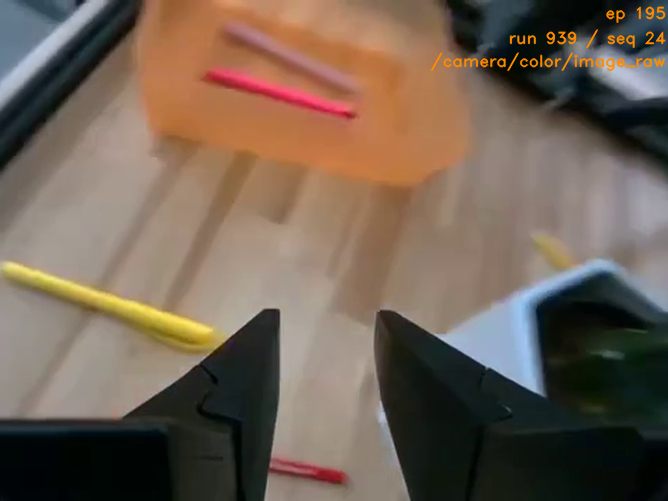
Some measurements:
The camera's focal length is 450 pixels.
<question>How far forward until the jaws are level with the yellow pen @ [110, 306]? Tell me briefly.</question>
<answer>Something like 149 millimetres.</answer>
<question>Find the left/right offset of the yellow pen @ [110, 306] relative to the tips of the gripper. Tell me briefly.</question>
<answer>122 millimetres left.</answer>
